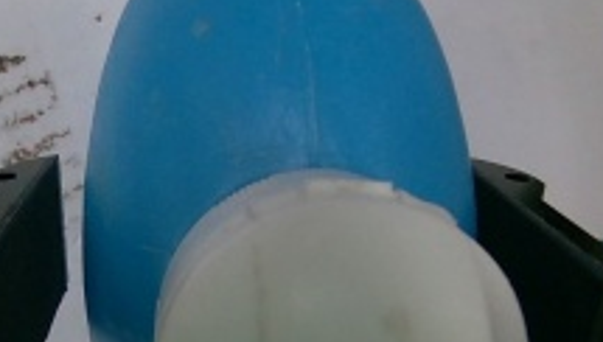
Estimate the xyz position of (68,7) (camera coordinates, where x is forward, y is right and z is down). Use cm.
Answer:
(21.8, -8.7, -6.2)

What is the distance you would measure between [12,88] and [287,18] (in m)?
0.169

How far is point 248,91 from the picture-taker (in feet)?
0.269

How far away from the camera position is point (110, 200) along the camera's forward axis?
0.084 m

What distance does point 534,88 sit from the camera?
0.861ft

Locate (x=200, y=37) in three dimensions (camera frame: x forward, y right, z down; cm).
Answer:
(8.5, -1.4, -1.9)

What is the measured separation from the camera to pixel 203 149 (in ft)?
0.263

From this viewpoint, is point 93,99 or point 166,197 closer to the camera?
point 166,197

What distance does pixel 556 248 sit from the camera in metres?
0.089

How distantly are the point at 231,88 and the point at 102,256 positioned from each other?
30 millimetres

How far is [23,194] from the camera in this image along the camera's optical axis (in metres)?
0.094

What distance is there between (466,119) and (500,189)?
0.526ft

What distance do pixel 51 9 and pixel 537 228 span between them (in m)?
0.190

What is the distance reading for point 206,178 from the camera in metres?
0.079

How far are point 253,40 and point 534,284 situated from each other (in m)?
0.053

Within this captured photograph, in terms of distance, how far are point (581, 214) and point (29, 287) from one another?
0.242 m

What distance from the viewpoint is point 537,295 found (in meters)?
0.092

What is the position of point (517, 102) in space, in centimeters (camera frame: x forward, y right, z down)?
(26.2, 8.5, -2.7)

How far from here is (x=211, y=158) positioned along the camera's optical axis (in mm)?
80
